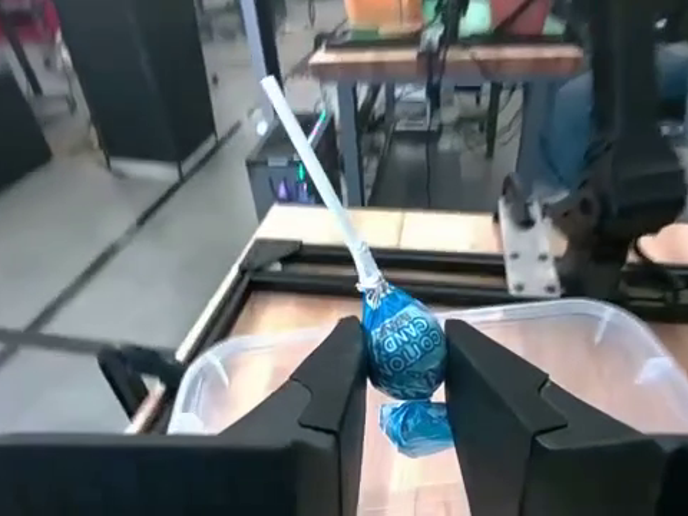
Which of the spot at 82,56 and the spot at 611,217 is the camera farther from? The spot at 82,56.
Next: the spot at 195,194 or the spot at 288,327, which is closer to the camera? The spot at 288,327.
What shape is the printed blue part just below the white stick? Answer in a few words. round, like a ball
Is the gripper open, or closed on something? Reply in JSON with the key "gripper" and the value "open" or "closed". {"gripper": "closed"}
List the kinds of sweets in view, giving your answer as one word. lollipop
Is the spot at 88,86 further away from the camera than the blue-wrapped lollipop near 403,349? Answer yes or no. Yes.
